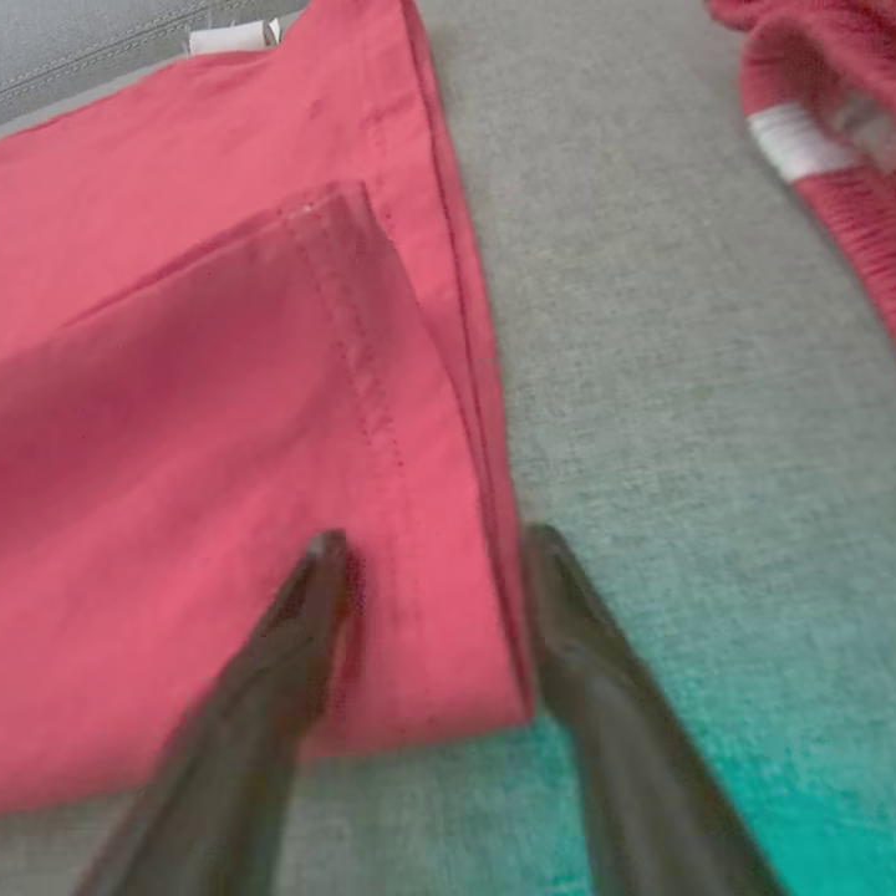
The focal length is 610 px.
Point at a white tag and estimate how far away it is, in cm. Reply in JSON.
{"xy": [799, 147], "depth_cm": 11.9}
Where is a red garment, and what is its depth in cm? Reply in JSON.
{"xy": [179, 377], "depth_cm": 11.0}
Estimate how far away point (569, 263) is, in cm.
12.7
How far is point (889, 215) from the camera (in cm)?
10.7
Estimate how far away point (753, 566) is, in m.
0.09
